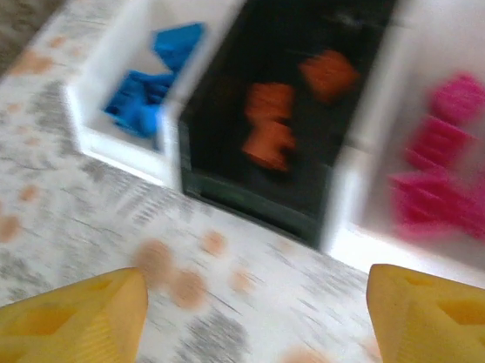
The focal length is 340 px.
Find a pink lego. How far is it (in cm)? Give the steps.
Pixel: (462, 97)
Opposite edges: (446, 82), (475, 118)
Apparent size = √((475 - 446)² + (118 - 82)²) = 46 px
Real size ≈ 3.3 cm
Distance from the camera = focal length · real size / apparent size = 340 · 3.3 / 46 = 24.4 cm
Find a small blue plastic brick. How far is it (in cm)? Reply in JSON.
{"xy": [174, 45], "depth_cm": 29.1}
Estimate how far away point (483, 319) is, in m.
0.069
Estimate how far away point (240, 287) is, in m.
0.252
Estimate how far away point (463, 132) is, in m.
0.226
